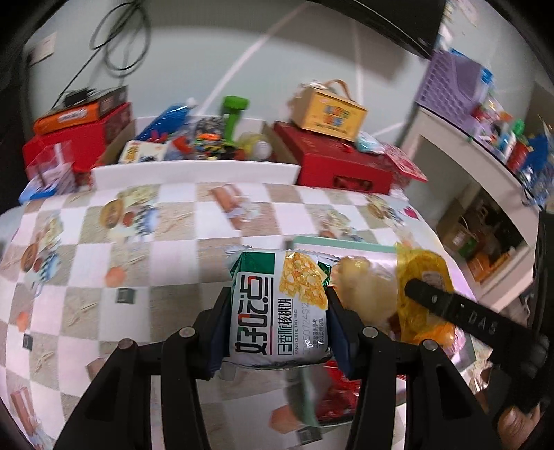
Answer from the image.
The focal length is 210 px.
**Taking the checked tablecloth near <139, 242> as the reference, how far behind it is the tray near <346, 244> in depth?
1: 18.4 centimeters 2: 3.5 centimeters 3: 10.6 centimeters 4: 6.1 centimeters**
4

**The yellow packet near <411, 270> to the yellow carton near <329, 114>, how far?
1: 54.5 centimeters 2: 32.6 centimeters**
1

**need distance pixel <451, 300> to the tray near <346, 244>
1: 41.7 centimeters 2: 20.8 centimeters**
2

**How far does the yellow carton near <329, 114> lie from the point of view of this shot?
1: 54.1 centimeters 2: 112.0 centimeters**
1

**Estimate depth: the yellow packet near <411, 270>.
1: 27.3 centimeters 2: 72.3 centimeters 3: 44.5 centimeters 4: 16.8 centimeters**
4

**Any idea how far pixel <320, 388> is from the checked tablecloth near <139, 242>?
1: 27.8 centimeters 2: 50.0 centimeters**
1

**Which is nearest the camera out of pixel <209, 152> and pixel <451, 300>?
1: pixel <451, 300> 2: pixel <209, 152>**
1

